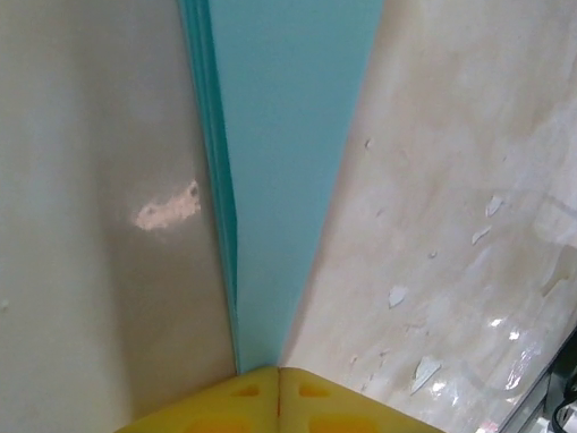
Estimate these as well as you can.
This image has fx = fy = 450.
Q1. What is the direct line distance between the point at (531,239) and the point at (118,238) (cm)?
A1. About 15.7 centimetres apart.

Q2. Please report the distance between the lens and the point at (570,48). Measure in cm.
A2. 13.9 centimetres, roughly.

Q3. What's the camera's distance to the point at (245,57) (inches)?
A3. About 2.6 inches.

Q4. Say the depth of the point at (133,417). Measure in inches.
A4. About 2.9 inches from the camera.

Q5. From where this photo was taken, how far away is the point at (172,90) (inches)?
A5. Close to 2.4 inches.

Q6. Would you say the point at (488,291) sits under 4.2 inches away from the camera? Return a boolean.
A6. False

